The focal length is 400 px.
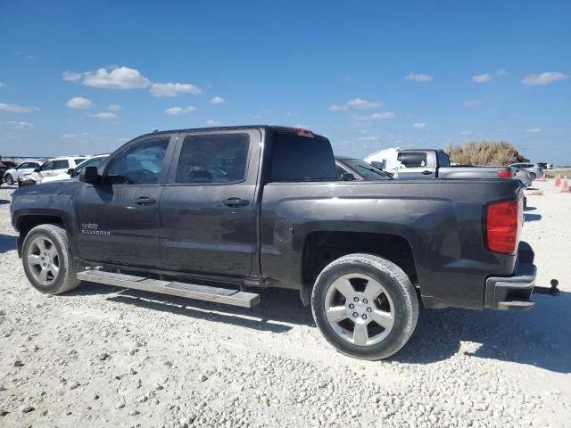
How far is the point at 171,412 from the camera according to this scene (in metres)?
2.56

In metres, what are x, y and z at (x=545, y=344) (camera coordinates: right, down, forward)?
(2.27, 1.14, 3.50)

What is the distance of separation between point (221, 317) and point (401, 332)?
1869mm

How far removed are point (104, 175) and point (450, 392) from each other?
4032mm

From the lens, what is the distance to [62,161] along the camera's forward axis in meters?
17.0

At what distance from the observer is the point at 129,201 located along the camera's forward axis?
4246mm

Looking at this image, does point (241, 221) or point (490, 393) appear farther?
point (241, 221)

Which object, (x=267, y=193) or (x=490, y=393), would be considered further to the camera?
(x=267, y=193)

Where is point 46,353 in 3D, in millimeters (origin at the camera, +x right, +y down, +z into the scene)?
(-1984, 1161, 3326)

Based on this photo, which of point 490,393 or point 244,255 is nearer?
point 490,393

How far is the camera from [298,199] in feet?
11.2

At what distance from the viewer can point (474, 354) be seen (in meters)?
3.34

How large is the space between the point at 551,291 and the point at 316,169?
2474mm

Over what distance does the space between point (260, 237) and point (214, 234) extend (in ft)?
1.62

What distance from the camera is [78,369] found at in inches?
121

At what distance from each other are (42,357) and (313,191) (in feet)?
8.55

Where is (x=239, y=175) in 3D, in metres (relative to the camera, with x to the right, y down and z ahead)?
(-0.43, -0.37, 3.77)

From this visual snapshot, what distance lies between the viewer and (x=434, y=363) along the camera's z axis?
3.19 metres

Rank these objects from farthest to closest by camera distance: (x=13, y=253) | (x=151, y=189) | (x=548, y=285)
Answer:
(x=13, y=253) → (x=548, y=285) → (x=151, y=189)

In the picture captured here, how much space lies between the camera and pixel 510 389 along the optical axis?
282 cm

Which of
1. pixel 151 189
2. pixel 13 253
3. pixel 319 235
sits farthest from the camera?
pixel 13 253

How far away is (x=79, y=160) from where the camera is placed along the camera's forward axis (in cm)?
1600

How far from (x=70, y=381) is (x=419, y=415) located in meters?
2.45
